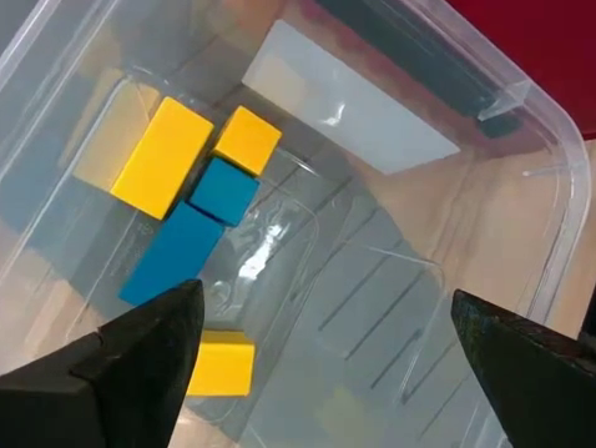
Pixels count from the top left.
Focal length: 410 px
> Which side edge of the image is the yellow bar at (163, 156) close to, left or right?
Left
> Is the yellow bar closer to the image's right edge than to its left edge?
No
